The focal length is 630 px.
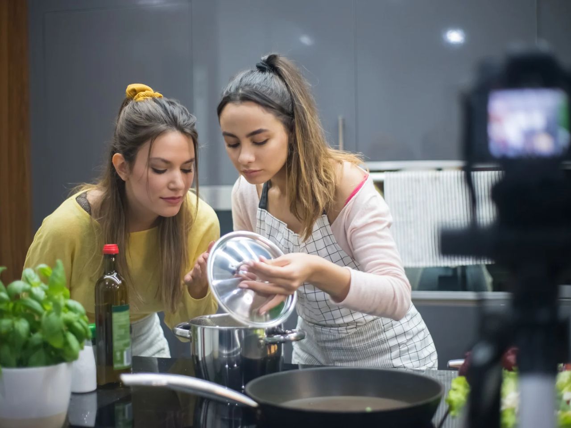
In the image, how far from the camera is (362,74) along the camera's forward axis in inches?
98.4

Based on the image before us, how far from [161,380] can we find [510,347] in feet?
1.19

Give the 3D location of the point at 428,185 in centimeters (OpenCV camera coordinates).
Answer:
(55, -11, 240)

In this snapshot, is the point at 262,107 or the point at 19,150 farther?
the point at 19,150

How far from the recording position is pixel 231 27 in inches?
105

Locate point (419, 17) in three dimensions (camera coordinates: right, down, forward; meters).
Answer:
(0.52, -0.76, 2.43)

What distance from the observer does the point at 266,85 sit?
1.39m

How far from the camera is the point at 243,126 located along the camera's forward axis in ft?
4.41

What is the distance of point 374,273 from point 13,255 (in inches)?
85.4

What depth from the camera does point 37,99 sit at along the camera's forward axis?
2939mm

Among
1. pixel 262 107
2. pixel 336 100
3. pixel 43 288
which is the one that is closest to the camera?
pixel 43 288

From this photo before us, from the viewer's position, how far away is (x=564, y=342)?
461 millimetres

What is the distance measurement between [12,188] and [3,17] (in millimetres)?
774

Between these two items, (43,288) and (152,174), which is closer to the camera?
(43,288)

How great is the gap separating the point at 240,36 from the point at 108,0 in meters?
0.67

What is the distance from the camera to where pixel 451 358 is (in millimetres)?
2400

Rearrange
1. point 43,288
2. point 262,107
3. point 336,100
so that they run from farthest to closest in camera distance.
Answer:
1. point 336,100
2. point 262,107
3. point 43,288

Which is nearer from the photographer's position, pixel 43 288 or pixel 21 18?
pixel 43 288

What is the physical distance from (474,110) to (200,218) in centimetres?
130

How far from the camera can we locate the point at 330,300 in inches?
54.4

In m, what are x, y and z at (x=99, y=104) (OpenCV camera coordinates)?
(-0.85, -0.50, 2.87)

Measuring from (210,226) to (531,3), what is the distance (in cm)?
153

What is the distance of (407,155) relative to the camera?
2457mm
